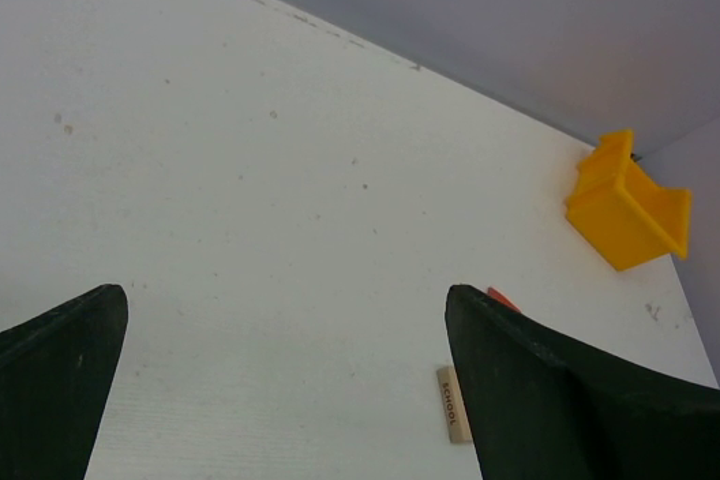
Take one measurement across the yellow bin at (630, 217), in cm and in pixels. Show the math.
True size ≈ 16.6 cm
Opposite edges: (585, 160), (673, 253)
Size in the image = √((673 − 585)² + (253 − 160)²) = 128 px
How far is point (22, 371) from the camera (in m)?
0.10
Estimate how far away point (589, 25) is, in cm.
64.1
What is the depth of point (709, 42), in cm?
66.3
